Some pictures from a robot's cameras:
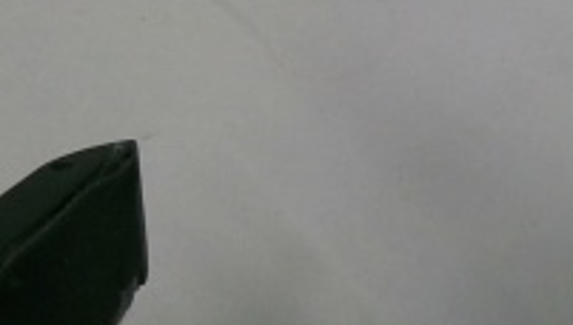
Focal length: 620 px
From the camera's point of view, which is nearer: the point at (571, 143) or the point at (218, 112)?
Looks like the point at (571, 143).

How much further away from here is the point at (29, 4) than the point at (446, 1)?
Around 1.2 in deeper.

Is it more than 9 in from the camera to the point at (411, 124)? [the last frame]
no

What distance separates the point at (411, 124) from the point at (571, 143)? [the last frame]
roughly 1.6 in

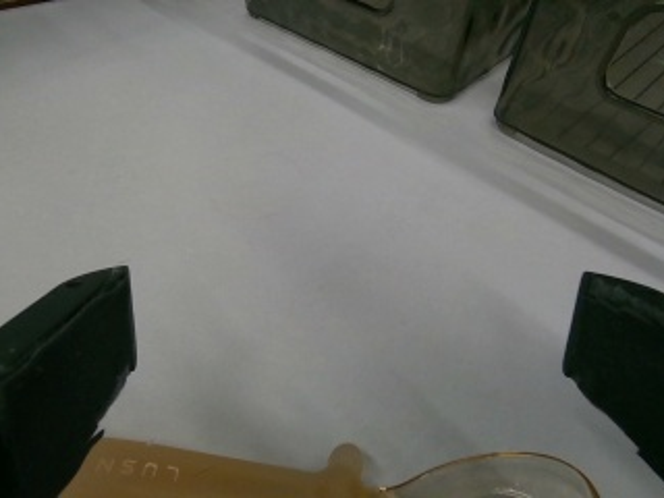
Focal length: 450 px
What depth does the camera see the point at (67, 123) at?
8.2 in, roughly.

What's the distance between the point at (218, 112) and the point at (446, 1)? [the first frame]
roughly 3.0 in

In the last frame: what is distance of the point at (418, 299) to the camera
It's roughly 5.7 in from the lens.

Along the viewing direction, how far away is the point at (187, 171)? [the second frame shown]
Around 7.3 in.

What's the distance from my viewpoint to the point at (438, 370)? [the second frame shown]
Somewhere near 5.2 in.

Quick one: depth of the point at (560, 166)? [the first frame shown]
I'd say 5.5 in.

